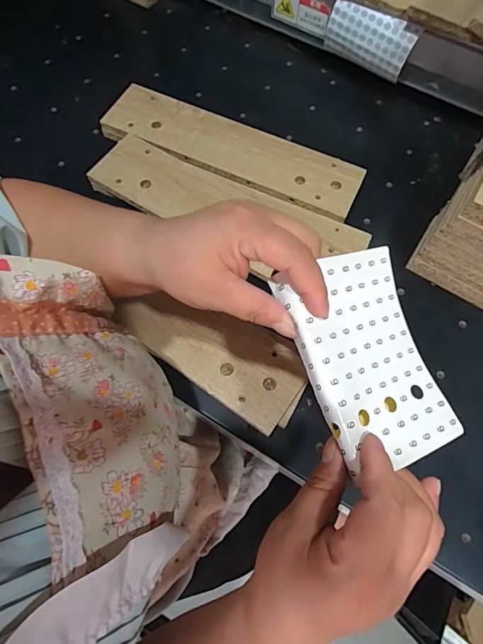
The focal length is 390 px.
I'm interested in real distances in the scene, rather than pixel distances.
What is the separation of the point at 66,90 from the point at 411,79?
1.763 feet

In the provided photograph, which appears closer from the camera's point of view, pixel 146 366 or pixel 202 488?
pixel 146 366

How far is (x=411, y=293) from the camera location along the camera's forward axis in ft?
1.670

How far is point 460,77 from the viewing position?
56.6 cm

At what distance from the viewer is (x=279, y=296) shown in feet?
0.817

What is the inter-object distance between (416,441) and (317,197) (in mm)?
376

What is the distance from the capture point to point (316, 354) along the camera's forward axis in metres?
0.234

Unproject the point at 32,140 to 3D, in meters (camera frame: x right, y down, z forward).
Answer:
(-0.313, -0.272, 0.590)

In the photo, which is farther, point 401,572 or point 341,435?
point 341,435

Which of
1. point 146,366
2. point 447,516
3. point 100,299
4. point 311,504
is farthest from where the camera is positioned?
point 447,516

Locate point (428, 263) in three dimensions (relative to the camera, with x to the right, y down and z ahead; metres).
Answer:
(0.232, -0.073, 0.490)

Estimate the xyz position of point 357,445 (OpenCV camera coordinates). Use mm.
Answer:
(66, 71, 226)

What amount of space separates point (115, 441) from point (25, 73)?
0.661 m

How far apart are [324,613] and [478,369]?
14.66 inches

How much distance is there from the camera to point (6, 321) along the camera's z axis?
0.768 ft

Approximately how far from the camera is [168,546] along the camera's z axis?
26.1 centimetres

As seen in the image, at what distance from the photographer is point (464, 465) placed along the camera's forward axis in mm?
423

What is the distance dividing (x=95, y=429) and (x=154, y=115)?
0.503 m

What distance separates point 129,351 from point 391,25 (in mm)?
587

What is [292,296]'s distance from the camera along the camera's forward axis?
241 millimetres

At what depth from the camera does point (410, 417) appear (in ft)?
0.816

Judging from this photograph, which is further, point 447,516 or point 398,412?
point 447,516

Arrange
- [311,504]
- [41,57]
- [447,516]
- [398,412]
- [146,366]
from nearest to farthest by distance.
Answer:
[311,504]
[398,412]
[146,366]
[447,516]
[41,57]
